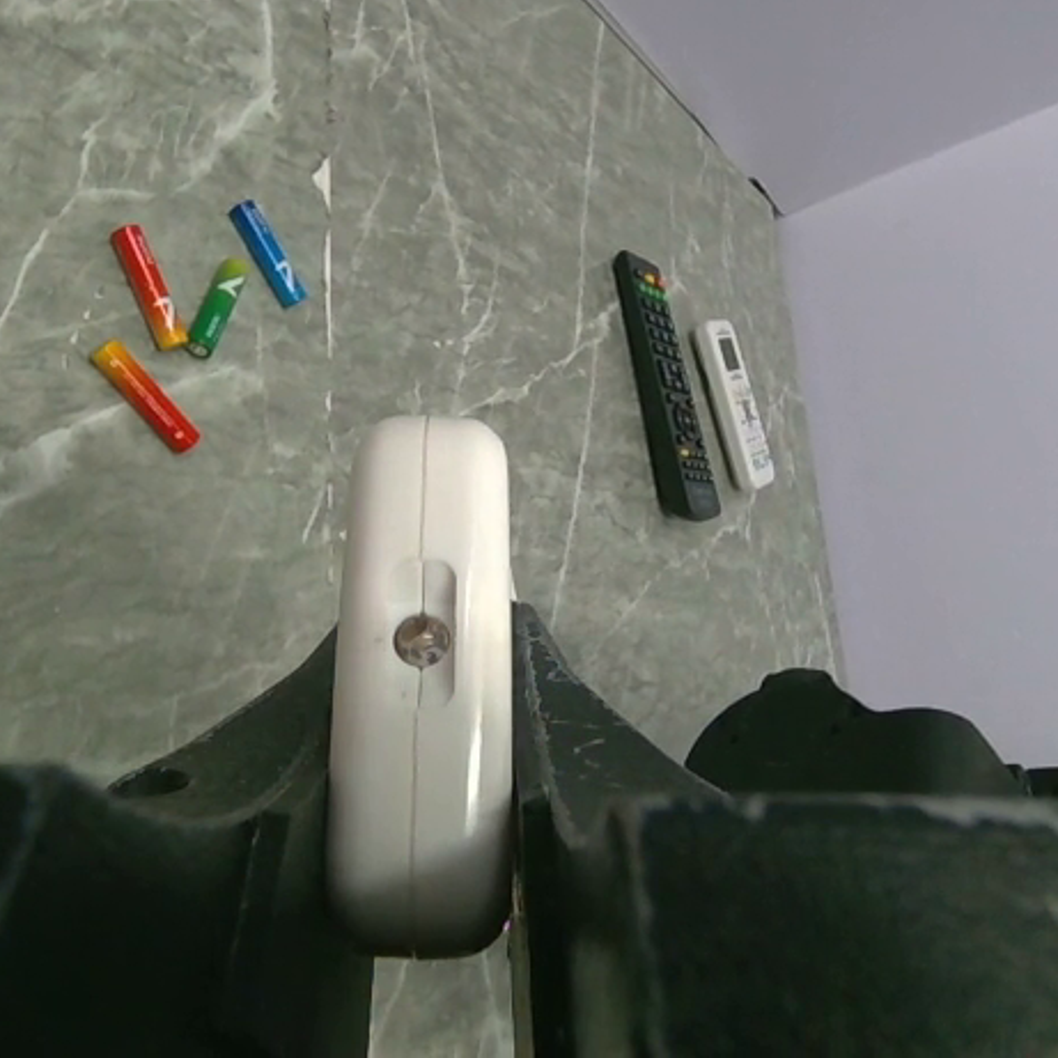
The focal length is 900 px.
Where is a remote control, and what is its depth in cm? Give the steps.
Location: (668, 393)
Endpoints: (629, 254), (694, 519)
Size in the image = √((694 - 629)² + (519 - 254)²) = 273 px
True size ≈ 18.5 cm
Distance from the camera = focal length · true size / size in the image = 900 · 18.5 / 273 = 61.0 cm
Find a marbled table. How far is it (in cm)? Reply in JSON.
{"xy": [35, 141], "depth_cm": 29.4}
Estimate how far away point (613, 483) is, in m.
0.546
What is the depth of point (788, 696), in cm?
23.2
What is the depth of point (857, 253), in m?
0.906
